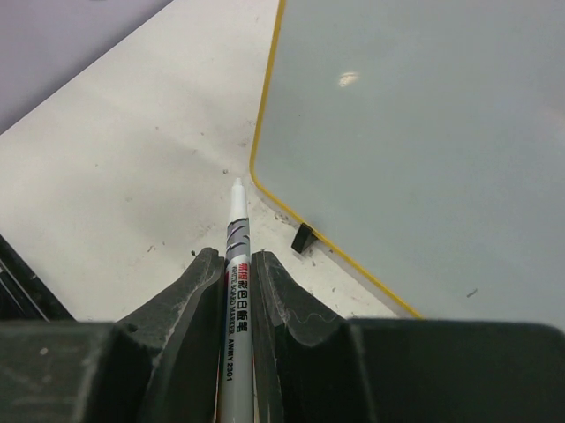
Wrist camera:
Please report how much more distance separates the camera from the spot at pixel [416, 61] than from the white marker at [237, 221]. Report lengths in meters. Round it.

Approx. 0.11 m

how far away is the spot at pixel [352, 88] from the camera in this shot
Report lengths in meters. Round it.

Approx. 0.31 m

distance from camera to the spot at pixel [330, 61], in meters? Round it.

Approx. 0.31 m

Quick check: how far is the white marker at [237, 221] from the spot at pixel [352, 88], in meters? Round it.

Approx. 0.19 m

